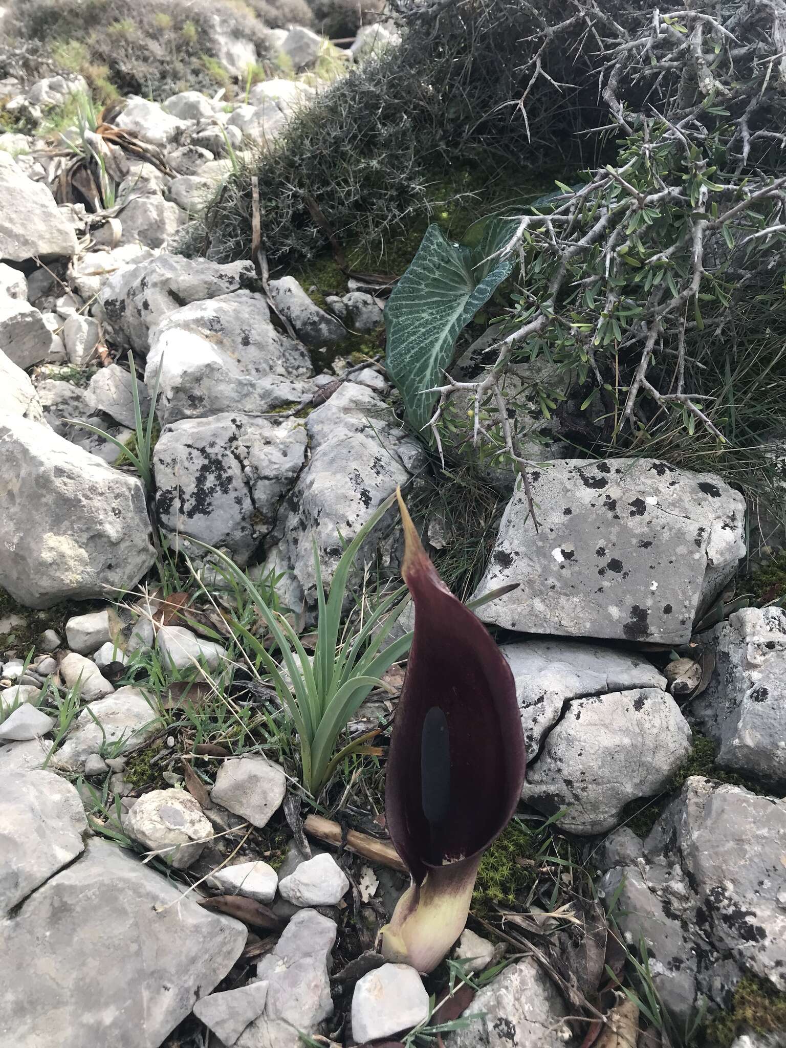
To grasp the arum flower located at (448, 764), the gripper must open about 6.1 centimetres.
The small white stone located at (170, 826) measures 3.9 centimetres across.
The depth of the small pebble located at (315, 882) is 42.8 centimetres.
The distance from the camera to the fallen dry stalk located at (354, 842) is 45.4 centimetres.
In the real world, the longest dimension of the limestone rock located at (614, 549) is about 15.1 centimetres.
From where the picture was taken, the green arum leaf located at (439, 310) is about 59.9 centimetres away.
At full length, the arum flower located at (448, 764) measures close to 21.2 centimetres.
